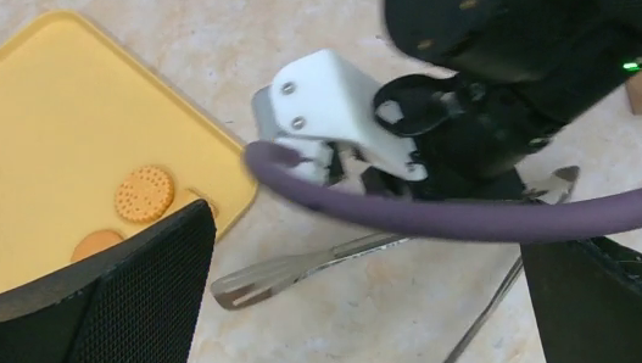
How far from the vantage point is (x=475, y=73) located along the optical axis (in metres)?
0.186

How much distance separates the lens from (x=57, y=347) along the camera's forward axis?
0.078 m

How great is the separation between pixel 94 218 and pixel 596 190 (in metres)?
0.406

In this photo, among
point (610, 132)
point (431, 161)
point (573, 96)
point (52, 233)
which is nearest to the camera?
point (573, 96)

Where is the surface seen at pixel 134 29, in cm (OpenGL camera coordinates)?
(-18.3, 15.1, -52.7)

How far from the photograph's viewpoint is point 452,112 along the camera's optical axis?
248 millimetres

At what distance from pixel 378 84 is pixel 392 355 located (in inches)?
8.10

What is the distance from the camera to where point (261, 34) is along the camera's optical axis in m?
0.502

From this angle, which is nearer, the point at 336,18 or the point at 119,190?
the point at 119,190

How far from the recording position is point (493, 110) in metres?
0.235

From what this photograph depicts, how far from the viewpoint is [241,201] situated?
43.7cm

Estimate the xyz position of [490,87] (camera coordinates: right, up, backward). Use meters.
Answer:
(0.077, 0.043, -0.233)

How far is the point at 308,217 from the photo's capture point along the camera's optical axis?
16.77 inches

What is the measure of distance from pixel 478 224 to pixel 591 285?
0.027 metres

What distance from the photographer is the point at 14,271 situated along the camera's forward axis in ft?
1.460

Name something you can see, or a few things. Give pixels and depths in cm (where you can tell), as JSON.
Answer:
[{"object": "purple cable", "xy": [571, 218]}, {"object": "yellow tray", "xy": [48, 115], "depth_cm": 49.8}]

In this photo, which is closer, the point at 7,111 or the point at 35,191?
the point at 35,191

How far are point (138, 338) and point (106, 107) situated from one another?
429 millimetres
